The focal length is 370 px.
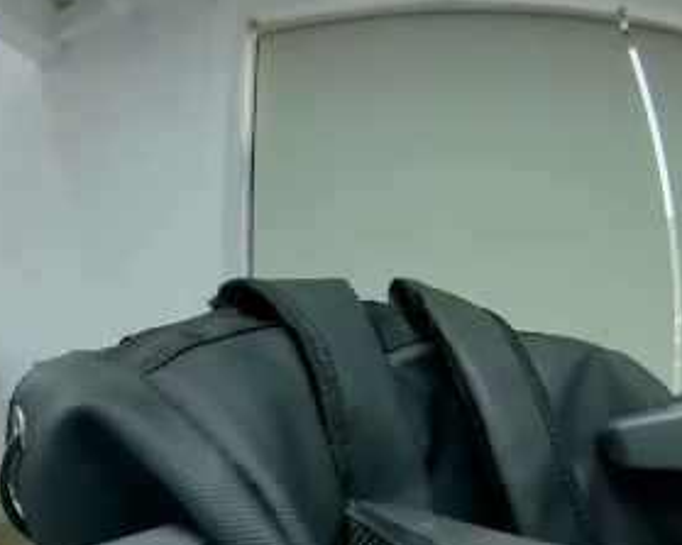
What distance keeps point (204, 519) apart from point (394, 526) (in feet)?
0.152

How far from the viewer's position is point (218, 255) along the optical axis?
1.290 metres

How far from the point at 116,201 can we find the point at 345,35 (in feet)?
4.075

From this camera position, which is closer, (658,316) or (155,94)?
(658,316)

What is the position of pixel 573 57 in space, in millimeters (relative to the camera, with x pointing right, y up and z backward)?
(1015, 968, -1400)

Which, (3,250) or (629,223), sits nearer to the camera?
(629,223)

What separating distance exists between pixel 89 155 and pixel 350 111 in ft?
3.894

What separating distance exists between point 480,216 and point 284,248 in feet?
2.533

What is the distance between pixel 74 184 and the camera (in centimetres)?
146.0

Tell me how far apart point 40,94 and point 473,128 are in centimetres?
219.0

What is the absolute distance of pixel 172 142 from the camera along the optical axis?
4.574ft

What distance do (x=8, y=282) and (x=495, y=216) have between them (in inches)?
89.70

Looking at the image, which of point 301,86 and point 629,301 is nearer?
point 629,301

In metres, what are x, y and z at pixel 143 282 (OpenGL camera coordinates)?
(-0.775, -0.023, -1.331)

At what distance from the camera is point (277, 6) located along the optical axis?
154.1 centimetres

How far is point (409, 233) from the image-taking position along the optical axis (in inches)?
55.58

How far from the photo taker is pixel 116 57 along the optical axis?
1.523 meters

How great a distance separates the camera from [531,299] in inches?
51.73

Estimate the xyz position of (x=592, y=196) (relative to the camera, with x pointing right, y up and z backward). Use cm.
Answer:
(99.4, 32.2, -132.4)

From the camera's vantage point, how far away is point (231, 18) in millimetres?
1453

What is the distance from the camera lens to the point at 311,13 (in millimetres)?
1564
